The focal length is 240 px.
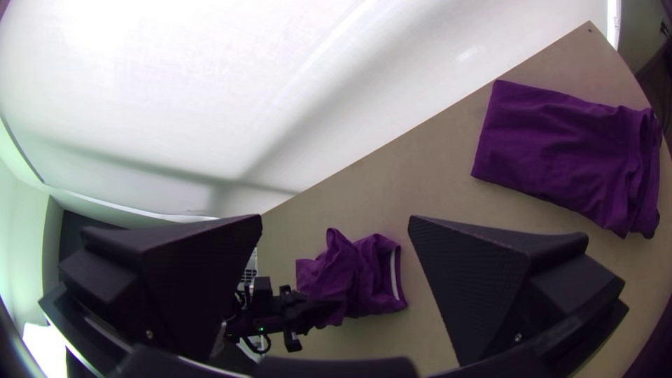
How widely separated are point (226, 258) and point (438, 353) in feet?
1.418

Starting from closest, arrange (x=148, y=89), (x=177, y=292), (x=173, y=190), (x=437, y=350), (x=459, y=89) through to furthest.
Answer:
(x=177, y=292)
(x=437, y=350)
(x=148, y=89)
(x=459, y=89)
(x=173, y=190)

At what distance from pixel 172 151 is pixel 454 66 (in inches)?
29.67

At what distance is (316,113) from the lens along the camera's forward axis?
537mm

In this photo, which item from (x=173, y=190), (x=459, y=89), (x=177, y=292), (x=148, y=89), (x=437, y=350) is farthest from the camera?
(x=173, y=190)

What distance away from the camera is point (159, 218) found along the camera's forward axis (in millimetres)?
1006

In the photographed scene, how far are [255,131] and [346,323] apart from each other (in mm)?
511

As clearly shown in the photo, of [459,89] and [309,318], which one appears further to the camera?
[459,89]

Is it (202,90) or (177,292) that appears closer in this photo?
(177,292)

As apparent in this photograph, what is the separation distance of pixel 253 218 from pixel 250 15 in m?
0.334

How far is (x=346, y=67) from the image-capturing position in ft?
1.406

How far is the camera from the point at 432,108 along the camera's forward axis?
21.89 inches

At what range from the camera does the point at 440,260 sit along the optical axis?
0.256 ft

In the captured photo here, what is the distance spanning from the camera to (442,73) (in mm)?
452

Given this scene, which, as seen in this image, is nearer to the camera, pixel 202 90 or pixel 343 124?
pixel 202 90

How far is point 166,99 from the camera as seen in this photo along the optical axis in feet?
1.343

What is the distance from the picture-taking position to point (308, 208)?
0.684 m

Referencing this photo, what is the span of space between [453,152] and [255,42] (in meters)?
0.386

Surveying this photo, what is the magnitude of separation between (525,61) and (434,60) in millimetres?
186

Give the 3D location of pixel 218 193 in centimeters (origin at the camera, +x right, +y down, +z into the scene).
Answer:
(-46.3, 13.0, 86.1)

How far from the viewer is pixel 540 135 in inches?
9.12

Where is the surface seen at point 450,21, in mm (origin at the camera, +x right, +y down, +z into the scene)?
(201, -245, 337)

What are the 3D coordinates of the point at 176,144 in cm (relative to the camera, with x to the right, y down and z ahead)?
(-43.9, -4.4, 55.2)
